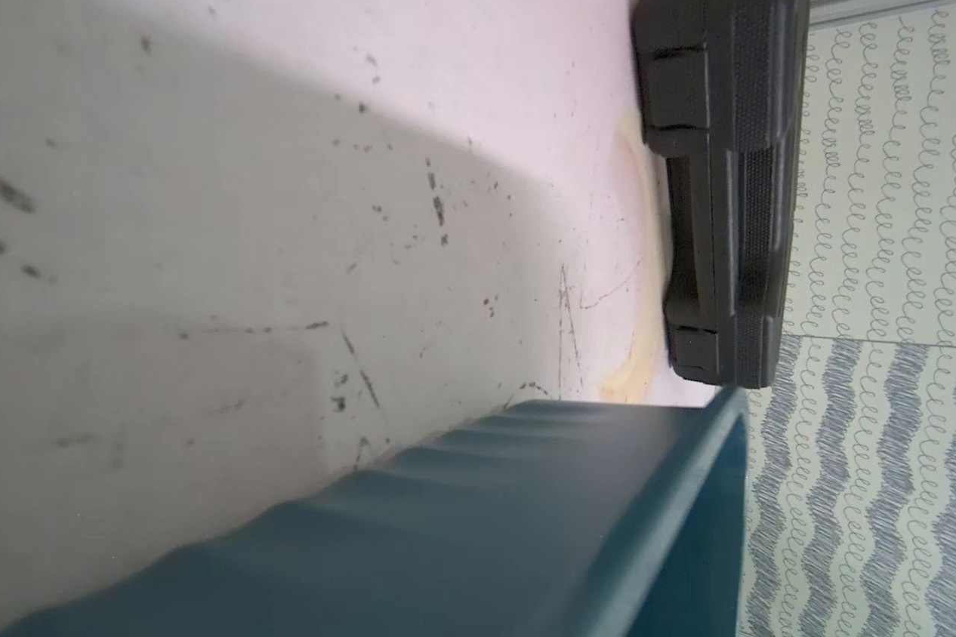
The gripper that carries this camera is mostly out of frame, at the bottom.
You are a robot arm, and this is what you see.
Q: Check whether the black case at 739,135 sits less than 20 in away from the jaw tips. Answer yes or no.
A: yes
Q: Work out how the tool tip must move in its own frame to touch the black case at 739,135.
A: right by 4.6 in, then up by 2.5 in, then forward by 7.1 in
